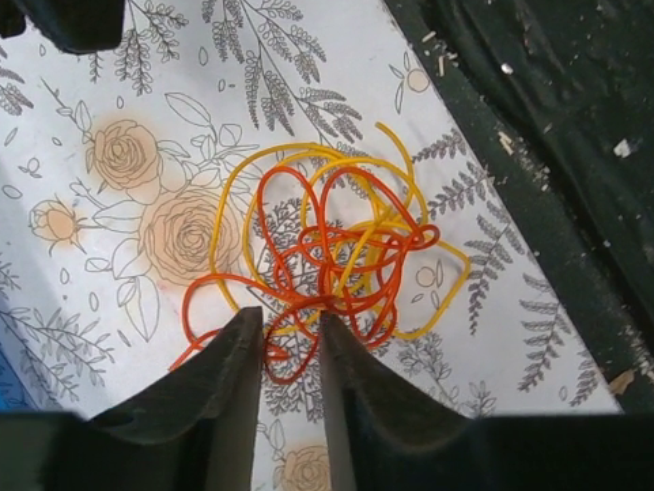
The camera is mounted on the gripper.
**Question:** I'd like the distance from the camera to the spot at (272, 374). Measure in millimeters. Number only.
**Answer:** 205

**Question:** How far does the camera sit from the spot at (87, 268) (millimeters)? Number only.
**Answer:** 205

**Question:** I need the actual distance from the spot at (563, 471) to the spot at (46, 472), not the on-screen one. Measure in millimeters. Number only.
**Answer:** 31

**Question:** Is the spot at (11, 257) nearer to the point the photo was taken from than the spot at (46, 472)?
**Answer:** no

